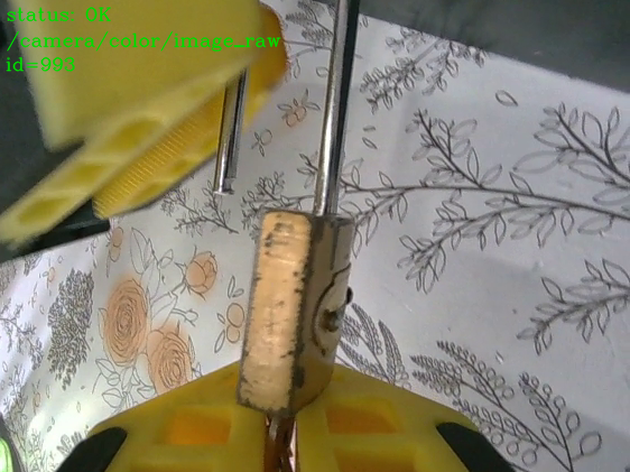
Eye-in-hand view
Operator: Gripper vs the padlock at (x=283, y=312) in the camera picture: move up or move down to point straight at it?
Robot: up
